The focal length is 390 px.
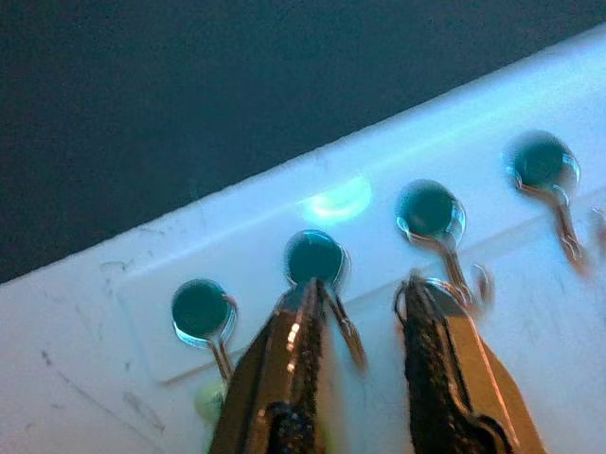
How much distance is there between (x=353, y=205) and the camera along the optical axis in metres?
0.140

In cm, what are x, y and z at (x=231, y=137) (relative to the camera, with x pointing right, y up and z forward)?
(-2.8, 3.4, 14.7)

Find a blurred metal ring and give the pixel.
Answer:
(485, 283)

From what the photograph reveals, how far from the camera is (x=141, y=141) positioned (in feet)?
0.487

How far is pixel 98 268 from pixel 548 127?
173 mm

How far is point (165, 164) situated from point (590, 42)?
0.167 m

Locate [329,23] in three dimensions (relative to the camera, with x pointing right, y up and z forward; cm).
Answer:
(0.9, 7.9, 15.1)

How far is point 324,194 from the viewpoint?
14.1 centimetres

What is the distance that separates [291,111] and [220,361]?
0.313 feet

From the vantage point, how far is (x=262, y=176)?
0.144 m

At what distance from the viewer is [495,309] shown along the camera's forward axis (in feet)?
0.441

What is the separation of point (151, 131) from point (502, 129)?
132 millimetres

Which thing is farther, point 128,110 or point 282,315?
point 128,110

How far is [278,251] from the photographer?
0.139 m

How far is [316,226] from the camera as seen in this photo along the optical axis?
13.9cm

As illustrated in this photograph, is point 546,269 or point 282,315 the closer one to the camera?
point 282,315

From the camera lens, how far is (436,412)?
73 mm
